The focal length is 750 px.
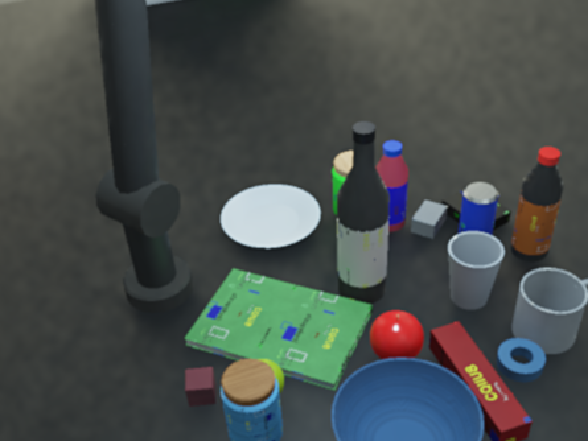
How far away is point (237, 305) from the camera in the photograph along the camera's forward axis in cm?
115.9

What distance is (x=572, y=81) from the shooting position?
5.449 feet

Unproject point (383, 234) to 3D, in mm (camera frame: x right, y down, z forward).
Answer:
(131, 20, 1092)

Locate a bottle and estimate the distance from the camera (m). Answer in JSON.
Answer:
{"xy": [538, 207], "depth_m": 1.153}

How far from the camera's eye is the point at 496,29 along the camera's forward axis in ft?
6.141

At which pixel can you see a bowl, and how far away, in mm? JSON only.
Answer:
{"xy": [407, 421], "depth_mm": 989}

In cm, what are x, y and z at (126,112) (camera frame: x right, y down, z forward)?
(-22.1, -14.2, 99.2)

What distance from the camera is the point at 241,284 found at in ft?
3.923

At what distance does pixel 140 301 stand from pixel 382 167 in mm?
446

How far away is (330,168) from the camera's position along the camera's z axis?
1455mm

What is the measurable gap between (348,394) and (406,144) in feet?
2.199

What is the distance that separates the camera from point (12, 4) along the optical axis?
215.3cm

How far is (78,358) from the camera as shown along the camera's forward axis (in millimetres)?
1111

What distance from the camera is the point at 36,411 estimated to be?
1.039 metres

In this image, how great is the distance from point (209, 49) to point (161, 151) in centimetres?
44.5

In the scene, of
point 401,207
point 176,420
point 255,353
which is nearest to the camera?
point 176,420

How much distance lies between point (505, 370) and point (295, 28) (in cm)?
117.7

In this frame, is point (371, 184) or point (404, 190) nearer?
point (371, 184)

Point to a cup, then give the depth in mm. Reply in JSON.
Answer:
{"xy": [473, 279], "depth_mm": 1094}

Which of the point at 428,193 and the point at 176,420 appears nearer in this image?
the point at 176,420
